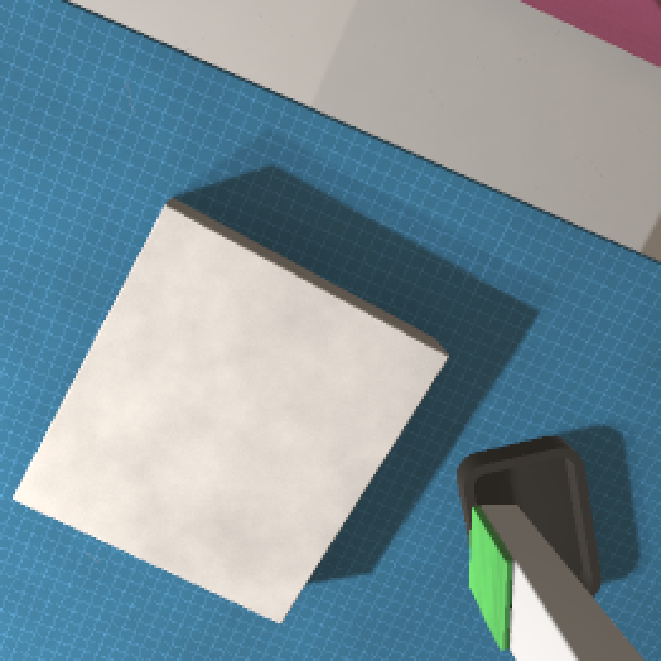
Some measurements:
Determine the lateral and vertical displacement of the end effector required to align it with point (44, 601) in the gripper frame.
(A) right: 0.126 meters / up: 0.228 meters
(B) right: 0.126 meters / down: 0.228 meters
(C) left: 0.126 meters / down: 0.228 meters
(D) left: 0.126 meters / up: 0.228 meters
(C) left: 0.126 meters / down: 0.228 meters
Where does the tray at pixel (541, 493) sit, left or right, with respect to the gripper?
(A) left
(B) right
(B) right
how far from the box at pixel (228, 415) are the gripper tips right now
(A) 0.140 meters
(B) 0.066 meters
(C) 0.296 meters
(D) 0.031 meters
(C) 0.296 meters
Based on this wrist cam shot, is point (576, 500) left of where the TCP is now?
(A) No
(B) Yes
(A) No
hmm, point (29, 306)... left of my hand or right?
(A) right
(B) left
(B) left
